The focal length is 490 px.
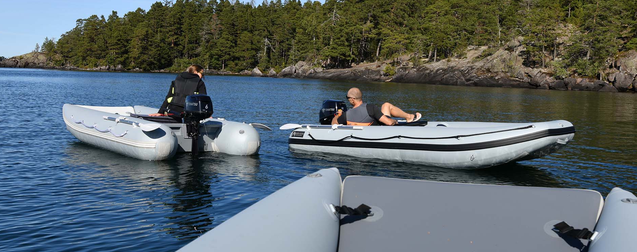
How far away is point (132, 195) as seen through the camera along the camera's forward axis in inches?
274

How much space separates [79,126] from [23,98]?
17.2 meters

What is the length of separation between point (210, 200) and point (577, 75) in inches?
2206

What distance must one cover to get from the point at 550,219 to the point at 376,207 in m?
1.04

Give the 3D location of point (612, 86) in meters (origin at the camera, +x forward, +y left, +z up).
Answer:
(47.59, -28.66, 3.81)

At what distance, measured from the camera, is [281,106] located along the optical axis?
24.1m

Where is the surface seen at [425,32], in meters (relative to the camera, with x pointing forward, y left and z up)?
(71.97, -15.74, 13.80)

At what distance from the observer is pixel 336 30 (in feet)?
254

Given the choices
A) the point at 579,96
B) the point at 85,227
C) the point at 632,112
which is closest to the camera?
the point at 85,227

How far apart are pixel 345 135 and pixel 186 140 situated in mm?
3247

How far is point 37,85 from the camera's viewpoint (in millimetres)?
40045

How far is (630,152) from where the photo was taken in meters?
11.6

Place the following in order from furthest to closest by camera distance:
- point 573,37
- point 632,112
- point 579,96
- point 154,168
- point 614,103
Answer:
point 573,37
point 579,96
point 614,103
point 632,112
point 154,168

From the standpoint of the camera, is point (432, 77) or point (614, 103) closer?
point (614, 103)

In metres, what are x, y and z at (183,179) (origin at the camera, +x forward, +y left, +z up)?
(8.08, 2.19, -0.87)

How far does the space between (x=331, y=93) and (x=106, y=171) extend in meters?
29.8

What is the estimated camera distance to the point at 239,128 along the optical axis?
10084mm

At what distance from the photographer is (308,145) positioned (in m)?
10.8

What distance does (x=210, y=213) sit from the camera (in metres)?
6.27

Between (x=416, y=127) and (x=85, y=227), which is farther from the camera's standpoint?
(x=416, y=127)

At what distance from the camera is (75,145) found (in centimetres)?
1132

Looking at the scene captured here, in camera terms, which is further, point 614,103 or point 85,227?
point 614,103

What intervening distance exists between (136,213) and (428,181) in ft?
13.7
